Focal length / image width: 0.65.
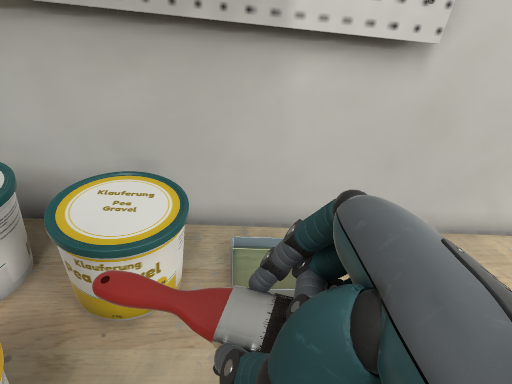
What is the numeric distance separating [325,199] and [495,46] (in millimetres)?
276

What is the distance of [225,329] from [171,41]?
31.4 centimetres

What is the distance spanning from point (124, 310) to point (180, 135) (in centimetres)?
21.5

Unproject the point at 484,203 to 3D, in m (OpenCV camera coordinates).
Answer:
(0.359, 0.018, 0.532)

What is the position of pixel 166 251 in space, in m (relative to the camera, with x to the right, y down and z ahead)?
(-0.089, 0.059, 0.337)

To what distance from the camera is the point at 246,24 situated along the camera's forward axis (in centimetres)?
36.6

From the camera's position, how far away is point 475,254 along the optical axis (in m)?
0.518

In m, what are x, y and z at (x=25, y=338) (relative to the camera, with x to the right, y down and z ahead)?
(-0.227, 0.145, 0.334)

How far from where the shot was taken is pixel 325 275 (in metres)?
0.168

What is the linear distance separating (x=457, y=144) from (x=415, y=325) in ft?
1.546

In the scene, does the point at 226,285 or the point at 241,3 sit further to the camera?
the point at 226,285

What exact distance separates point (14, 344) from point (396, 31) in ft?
1.635

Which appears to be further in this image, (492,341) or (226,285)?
(226,285)

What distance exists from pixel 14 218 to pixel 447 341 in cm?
40.8

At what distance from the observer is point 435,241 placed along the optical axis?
0.332ft

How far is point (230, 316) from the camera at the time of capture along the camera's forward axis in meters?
0.185

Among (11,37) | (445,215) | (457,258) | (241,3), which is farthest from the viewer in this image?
(445,215)

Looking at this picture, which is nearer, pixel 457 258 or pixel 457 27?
pixel 457 258

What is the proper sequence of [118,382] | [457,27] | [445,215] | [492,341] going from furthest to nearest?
[445,215] > [457,27] > [118,382] > [492,341]

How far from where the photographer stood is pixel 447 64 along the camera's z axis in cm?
40.6

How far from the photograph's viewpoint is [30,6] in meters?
0.342

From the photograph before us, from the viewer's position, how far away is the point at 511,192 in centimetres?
52.4

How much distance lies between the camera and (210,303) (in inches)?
7.60
